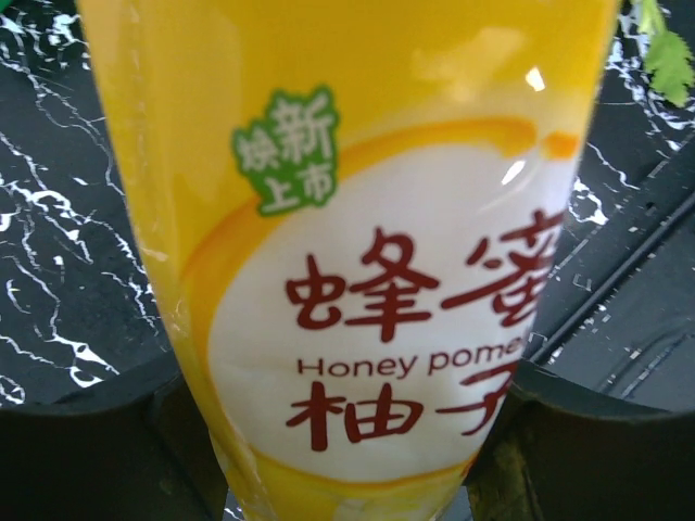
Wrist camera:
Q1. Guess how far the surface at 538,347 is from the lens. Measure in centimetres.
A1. I'd say 32.1 centimetres.

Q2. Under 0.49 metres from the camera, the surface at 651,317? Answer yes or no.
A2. yes

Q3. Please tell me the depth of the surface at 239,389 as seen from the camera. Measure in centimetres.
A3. It's 6.6 centimetres away.

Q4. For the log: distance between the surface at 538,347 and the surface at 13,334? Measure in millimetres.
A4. 385 millimetres or so.

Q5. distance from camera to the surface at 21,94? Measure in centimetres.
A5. The depth is 30.7 centimetres.

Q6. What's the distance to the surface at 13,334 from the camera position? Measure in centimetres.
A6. Depth: 30.0 centimetres.

